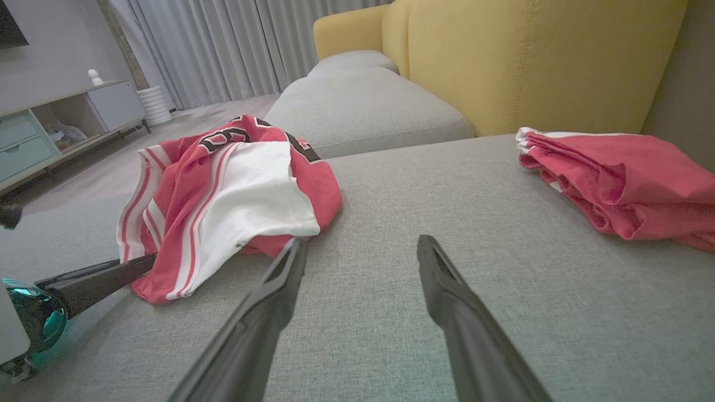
The yellow backrest at <531, 56> has a depth from the camera of 46.4 cm.
Between the point at <595, 384> and the yellow backrest at <531, 56>, the distance is 53.0 cm.
Measured from the camera, the point at <428, 147> is 40.5 cm away.
Of the point at <629, 195> and the point at <54, 80>, the camera is farther from the point at <54, 80>.
